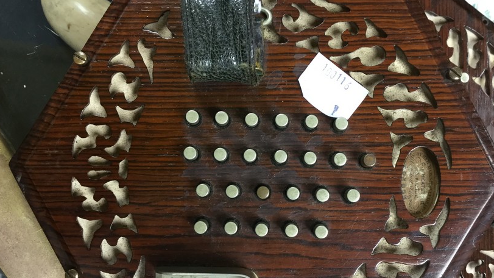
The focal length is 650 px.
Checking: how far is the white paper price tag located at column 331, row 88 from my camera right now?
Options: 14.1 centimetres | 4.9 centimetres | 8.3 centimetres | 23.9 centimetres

23.9 centimetres

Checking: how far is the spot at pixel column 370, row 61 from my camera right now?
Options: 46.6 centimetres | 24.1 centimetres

24.1 centimetres

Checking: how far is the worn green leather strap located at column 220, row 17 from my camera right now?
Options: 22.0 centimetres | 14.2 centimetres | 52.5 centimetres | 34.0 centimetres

22.0 centimetres

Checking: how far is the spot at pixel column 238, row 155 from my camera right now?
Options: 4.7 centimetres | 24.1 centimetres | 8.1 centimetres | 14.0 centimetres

24.1 centimetres

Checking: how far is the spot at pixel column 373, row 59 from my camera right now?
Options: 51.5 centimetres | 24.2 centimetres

24.2 centimetres

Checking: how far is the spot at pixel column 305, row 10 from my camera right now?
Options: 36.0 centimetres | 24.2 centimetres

24.2 centimetres

